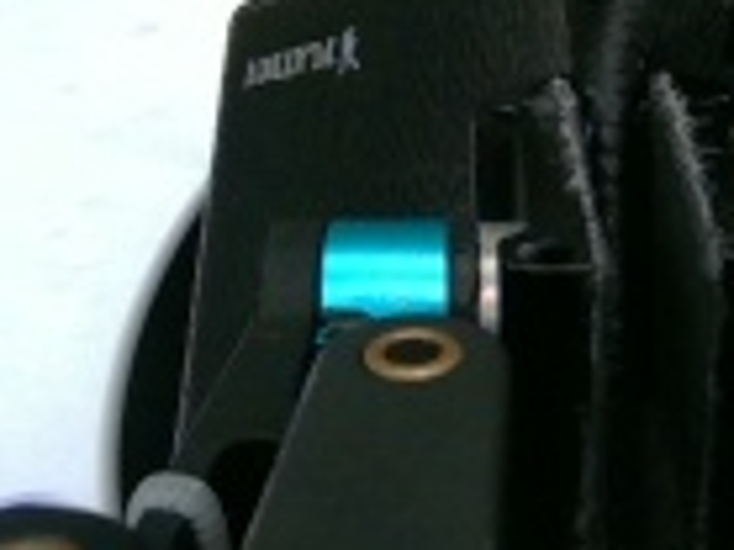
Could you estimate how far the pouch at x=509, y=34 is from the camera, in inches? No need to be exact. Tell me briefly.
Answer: Relative to the camera, the pouch at x=509, y=34 sits at a depth of 5in.
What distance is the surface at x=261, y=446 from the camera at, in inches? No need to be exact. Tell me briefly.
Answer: Relative to the camera, the surface at x=261, y=446 sits at a depth of 3in.
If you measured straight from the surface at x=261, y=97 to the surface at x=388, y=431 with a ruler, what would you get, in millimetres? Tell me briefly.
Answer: The distance of the surface at x=261, y=97 from the surface at x=388, y=431 is about 115mm.
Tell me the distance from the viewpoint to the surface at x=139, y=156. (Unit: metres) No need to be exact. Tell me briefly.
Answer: Measured from the camera, the surface at x=139, y=156 is 0.32m away.
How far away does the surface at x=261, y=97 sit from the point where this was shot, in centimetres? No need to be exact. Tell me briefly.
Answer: The range from the camera to the surface at x=261, y=97 is 18cm.
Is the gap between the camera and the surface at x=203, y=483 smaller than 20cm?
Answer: Yes.
